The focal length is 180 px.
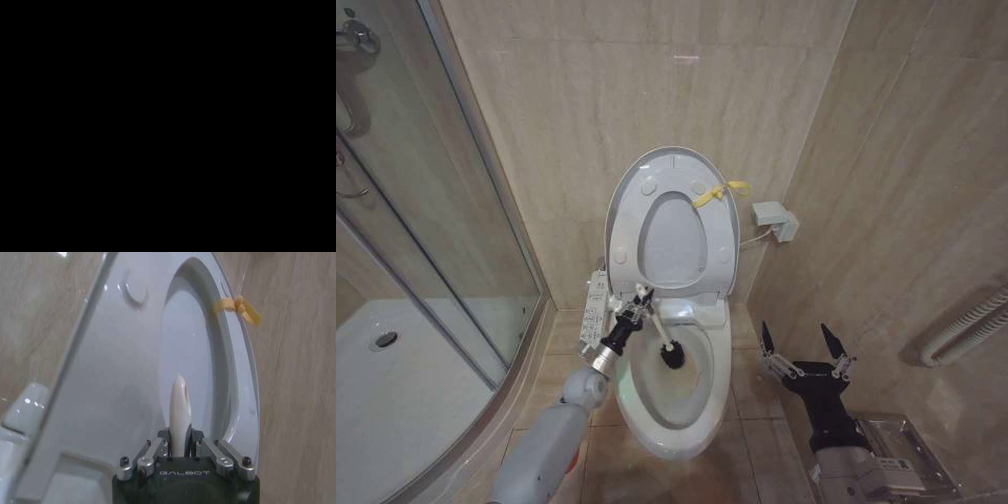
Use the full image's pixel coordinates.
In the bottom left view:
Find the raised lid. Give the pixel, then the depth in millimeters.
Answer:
(104, 383), 202 millimeters

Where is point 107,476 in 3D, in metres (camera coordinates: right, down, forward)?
(-0.071, 0.086, 0.213)

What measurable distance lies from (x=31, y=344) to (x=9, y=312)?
62 mm

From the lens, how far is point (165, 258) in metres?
0.312

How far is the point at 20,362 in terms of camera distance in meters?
0.420

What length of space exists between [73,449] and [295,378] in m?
0.719

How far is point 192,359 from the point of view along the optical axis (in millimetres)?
392

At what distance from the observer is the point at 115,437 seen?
0.211 m

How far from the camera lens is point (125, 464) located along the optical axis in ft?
0.405

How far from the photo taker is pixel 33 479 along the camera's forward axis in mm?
180

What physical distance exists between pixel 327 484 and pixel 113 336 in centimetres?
63.1

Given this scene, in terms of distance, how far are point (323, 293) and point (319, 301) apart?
28 millimetres

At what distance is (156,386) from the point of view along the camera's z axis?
0.770 ft

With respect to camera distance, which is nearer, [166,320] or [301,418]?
[166,320]

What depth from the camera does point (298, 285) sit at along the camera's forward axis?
75.0cm

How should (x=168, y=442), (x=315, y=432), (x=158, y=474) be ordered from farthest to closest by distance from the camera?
1. (x=315, y=432)
2. (x=168, y=442)
3. (x=158, y=474)

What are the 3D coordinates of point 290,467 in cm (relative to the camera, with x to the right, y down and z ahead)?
(39.0, 21.4, 56.5)

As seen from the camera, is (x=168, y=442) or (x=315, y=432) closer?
(x=168, y=442)
